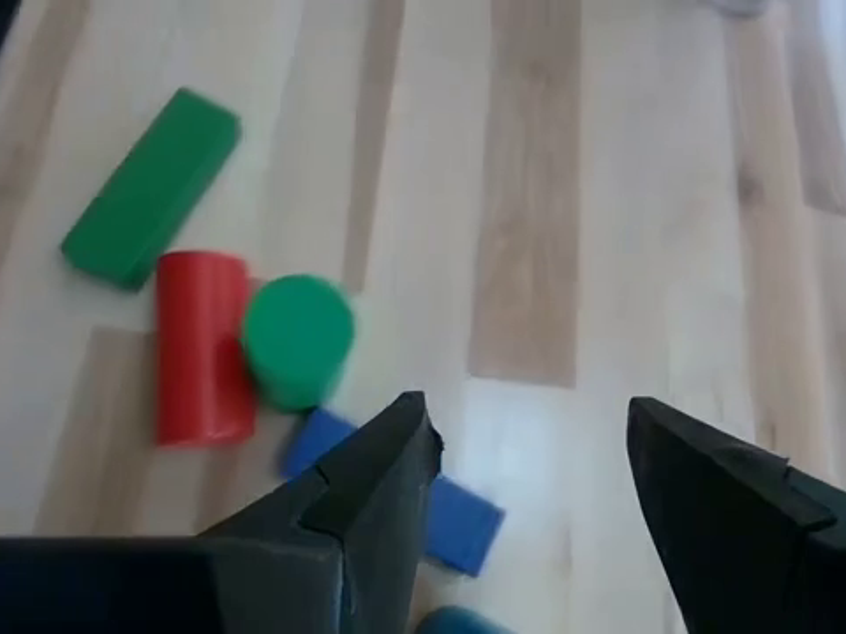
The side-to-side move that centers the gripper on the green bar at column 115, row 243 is 5.2 inches left.
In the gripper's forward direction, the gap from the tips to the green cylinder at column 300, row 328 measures 1.8 inches.
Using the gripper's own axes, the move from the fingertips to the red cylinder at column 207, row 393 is 3.6 inches left, 1.0 inches down and 2.2 inches forward.
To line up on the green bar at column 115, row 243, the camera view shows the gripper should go up.
